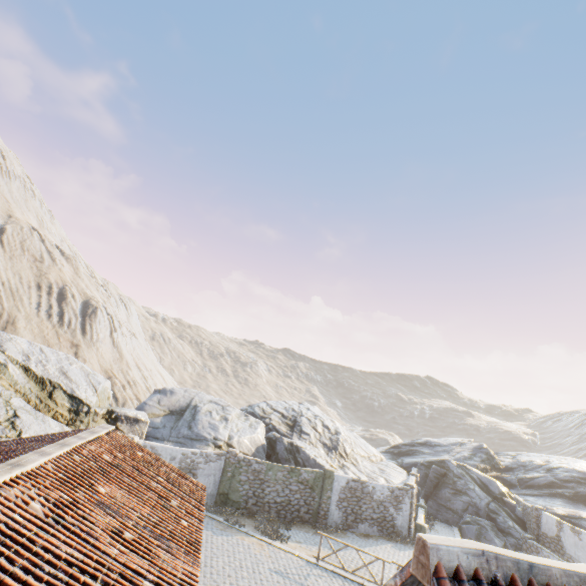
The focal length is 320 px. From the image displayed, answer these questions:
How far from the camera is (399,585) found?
9.87 feet

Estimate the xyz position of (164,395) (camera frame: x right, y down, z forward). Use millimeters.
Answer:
(-9906, 7925, 24485)

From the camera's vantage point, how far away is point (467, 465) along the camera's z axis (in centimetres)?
2974

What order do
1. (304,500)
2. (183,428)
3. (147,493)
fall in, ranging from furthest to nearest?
1. (183,428)
2. (304,500)
3. (147,493)

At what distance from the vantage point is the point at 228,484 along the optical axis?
18870 mm

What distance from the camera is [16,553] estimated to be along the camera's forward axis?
4.54 meters

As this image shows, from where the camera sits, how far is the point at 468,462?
3252cm

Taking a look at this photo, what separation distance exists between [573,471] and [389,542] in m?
26.2

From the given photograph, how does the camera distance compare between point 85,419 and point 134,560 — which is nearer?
point 134,560

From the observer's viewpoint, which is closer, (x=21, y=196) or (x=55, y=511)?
(x=55, y=511)

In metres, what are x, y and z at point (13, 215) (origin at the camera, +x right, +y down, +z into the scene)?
(-42.09, -11.50, 47.87)

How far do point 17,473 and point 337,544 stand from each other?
1718 centimetres

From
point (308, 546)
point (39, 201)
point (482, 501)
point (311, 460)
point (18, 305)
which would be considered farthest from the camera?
point (39, 201)

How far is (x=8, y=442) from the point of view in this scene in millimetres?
10326

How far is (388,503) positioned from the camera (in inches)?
818

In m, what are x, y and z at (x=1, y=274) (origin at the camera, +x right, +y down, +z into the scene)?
(-33.31, -1.98, 36.23)

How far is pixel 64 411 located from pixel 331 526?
1648 cm

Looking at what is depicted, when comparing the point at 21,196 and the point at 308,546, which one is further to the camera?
the point at 21,196

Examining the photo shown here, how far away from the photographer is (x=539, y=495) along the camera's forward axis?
3028cm

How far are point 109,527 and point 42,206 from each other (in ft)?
253

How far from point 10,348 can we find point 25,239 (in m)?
38.5

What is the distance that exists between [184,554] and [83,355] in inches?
1428

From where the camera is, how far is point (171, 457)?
18.0m
